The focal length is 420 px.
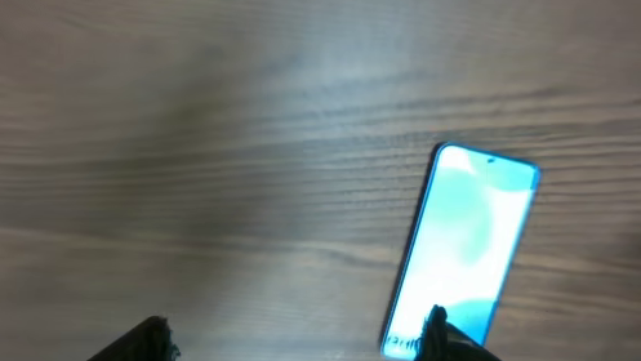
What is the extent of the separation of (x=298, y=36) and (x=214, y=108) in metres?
0.069

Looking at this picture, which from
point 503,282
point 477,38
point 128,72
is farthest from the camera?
point 503,282

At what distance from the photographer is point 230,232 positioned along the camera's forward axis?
27.5cm

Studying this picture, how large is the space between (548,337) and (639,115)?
0.574 feet

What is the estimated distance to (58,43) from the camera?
0.799 ft

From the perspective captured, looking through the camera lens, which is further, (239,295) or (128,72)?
(239,295)

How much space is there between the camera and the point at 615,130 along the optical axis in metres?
0.304

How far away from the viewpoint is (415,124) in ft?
0.925

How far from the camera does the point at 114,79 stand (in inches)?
9.87

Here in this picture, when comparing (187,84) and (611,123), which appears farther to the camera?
(611,123)

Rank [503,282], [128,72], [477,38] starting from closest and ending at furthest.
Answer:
1. [128,72]
2. [477,38]
3. [503,282]

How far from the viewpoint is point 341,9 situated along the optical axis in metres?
0.264

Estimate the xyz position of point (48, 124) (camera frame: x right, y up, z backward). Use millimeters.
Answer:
(-166, 34, -249)

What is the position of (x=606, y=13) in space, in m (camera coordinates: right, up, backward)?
(0.191, 0.112, -0.289)

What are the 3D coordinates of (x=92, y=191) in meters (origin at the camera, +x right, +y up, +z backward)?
(-0.145, -0.007, -0.259)

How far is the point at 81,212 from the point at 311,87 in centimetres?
16.7

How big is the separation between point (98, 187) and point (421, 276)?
222 millimetres

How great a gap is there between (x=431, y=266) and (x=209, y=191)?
0.159 metres

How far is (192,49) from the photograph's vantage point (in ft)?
0.836

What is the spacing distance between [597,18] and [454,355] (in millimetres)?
297

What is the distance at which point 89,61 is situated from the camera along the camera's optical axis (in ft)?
0.811

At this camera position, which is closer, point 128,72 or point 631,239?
point 128,72

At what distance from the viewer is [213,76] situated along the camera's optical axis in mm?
259
